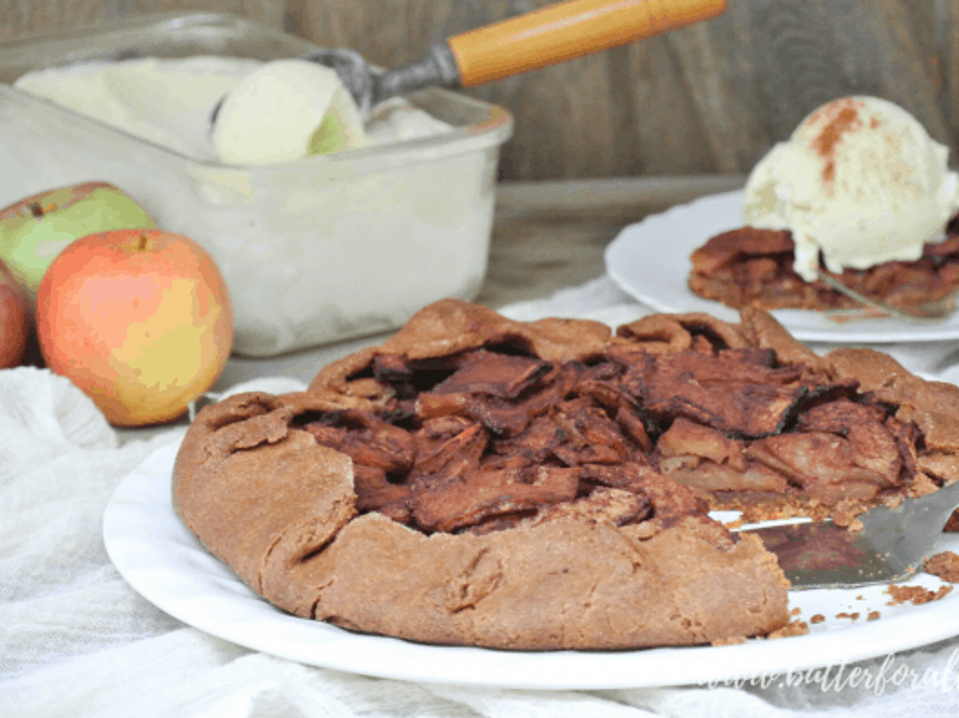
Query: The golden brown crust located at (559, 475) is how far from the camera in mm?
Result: 435 millimeters
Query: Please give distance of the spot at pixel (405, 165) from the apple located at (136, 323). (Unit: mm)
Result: 116 millimeters
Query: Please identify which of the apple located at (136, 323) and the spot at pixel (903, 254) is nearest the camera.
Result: The apple located at (136, 323)
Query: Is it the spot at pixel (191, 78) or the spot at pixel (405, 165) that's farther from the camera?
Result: The spot at pixel (191, 78)
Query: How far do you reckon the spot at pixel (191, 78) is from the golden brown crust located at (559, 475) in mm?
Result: 346 millimeters
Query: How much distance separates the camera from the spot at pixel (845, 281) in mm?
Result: 661 millimeters
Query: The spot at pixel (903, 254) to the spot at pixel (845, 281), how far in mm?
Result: 26 millimeters
